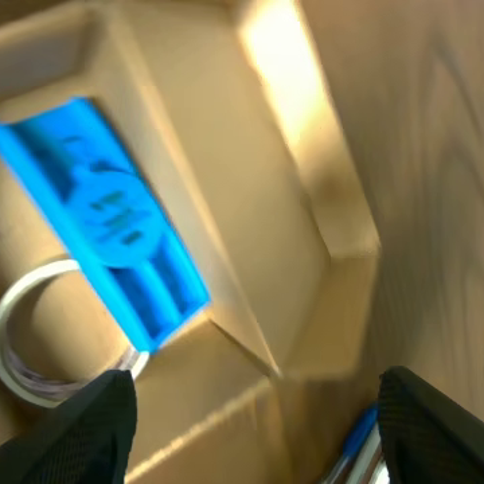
In OpenGL-style texture coordinates with v = 0 at the bottom of the image, which has the greater v, the blue pen @ (356, 437) or the blue eraser @ (61, 149)?
[1] the blue eraser
[2] the blue pen
1
In image pixel coordinates, with x growing rightward, does the blue pen @ (356, 437) have a larger x value than the blue eraser @ (61, 149)?
[1] no
[2] yes
2
Were the photo printed and hung upside down on a wall, which of the blue pen @ (356, 437) or the blue eraser @ (61, 149) would be seen nearer the floor?
[1] the blue pen
[2] the blue eraser
2
To move the view from the blue eraser @ (61, 149) over to the blue pen @ (356, 437), should the camera pan right or left?
[1] right
[2] left
1
